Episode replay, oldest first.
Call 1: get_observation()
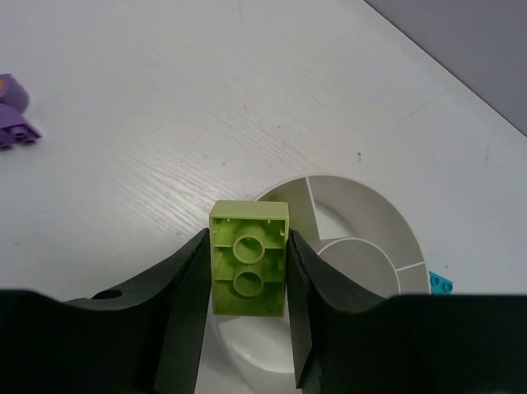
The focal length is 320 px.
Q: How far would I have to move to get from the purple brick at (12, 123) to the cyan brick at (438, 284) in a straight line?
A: A string stretched from the purple brick at (12, 123) to the cyan brick at (438, 284) would measure 15.0 inches.
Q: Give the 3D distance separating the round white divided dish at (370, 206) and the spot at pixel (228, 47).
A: The distance separating the round white divided dish at (370, 206) and the spot at pixel (228, 47) is roughly 8.1 inches.
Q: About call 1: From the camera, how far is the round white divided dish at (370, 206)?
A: Seen from the camera, the round white divided dish at (370, 206) lies at a depth of 8.9 inches.
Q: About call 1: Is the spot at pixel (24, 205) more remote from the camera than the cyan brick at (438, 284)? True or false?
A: False.
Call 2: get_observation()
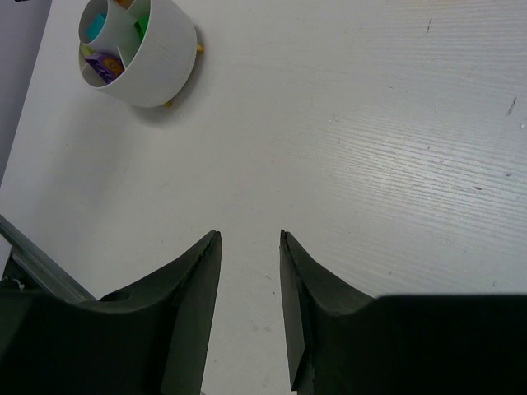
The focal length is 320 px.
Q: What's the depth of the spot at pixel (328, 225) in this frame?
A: The range from the camera to the spot at pixel (328, 225) is 12.5 inches.
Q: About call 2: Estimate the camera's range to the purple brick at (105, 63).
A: The camera sees the purple brick at (105, 63) at a depth of 15.2 inches.
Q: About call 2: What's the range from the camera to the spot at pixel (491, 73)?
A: From where the picture was taken, the spot at pixel (491, 73) is about 10.3 inches away.
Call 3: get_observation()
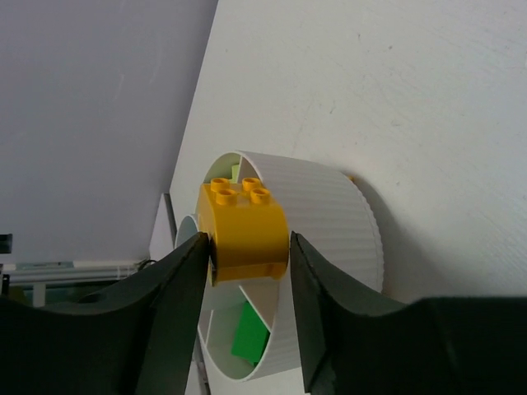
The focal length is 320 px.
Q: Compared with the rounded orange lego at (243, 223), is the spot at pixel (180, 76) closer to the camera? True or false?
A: False.
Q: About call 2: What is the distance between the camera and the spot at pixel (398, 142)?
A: The range from the camera to the spot at pixel (398, 142) is 11.5 inches.
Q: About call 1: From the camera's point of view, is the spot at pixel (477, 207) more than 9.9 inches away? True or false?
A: True.
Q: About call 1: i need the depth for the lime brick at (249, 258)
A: The z-distance from the camera to the lime brick at (249, 258) is 5.4 inches.
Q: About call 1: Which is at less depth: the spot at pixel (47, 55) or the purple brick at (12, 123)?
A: In the comparison between the spot at pixel (47, 55) and the purple brick at (12, 123), the closer to the camera is the purple brick at (12, 123).
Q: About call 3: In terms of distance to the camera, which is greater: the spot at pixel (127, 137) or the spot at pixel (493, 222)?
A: Depth comparison of the spot at pixel (127, 137) and the spot at pixel (493, 222): the farther is the spot at pixel (127, 137).
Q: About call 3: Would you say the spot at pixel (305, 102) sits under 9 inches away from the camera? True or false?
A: False.
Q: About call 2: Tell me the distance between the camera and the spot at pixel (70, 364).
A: Relative to the camera, the spot at pixel (70, 364) sits at a depth of 1.6 inches.
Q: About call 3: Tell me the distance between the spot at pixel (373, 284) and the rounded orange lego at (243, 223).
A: Straight-line distance, the spot at pixel (373, 284) to the rounded orange lego at (243, 223): 4.0 inches.
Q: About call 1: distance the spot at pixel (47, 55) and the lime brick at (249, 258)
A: Measured point to point, the spot at pixel (47, 55) and the lime brick at (249, 258) are 10.2 inches apart.
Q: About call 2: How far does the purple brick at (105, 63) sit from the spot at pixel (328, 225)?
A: The distance of the spot at pixel (328, 225) from the purple brick at (105, 63) is about 12.8 inches.
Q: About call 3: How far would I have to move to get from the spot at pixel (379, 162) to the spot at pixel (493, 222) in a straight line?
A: The spot at pixel (379, 162) and the spot at pixel (493, 222) sit about 3.2 inches from each other.
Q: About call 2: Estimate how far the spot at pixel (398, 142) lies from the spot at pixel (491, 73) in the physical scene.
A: The distance of the spot at pixel (491, 73) from the spot at pixel (398, 142) is about 3.4 inches.
